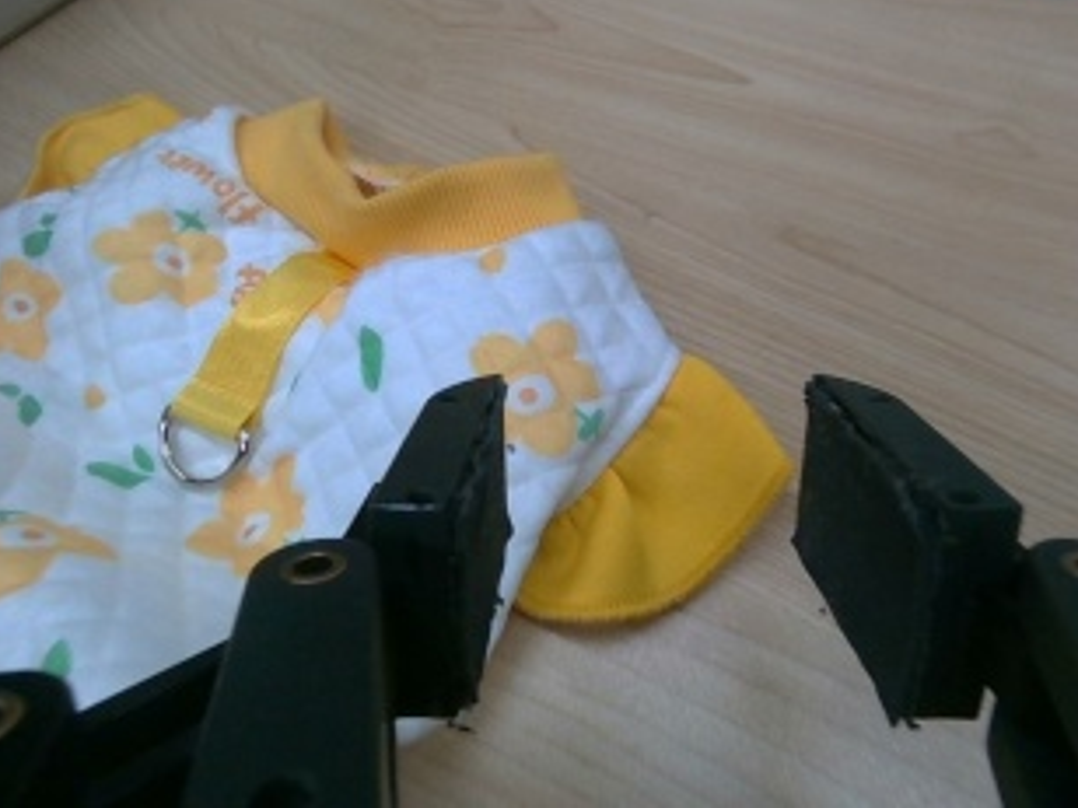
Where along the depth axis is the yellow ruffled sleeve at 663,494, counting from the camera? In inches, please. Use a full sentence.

In this image, the depth of the yellow ruffled sleeve at 663,494 is roughly 6.1 inches.

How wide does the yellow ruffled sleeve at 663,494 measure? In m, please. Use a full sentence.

To fit around the yellow ruffled sleeve at 663,494, the fingers should spread 0.029 metres.

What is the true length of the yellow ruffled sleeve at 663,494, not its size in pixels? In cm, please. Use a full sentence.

The estimated length of the yellow ruffled sleeve at 663,494 is 5.6 centimetres.

